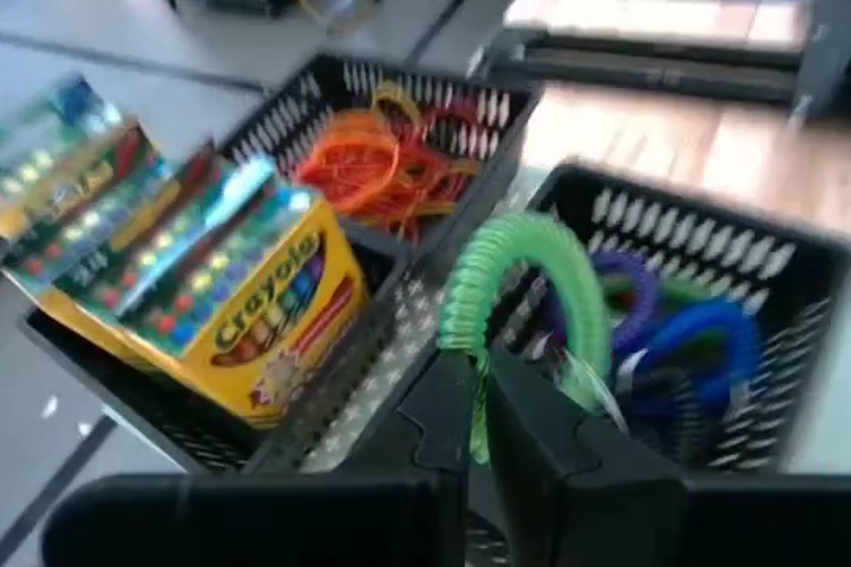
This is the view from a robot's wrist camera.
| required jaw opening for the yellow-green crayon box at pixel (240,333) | 7.9 centimetres |
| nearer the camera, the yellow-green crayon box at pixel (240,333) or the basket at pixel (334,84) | the yellow-green crayon box |
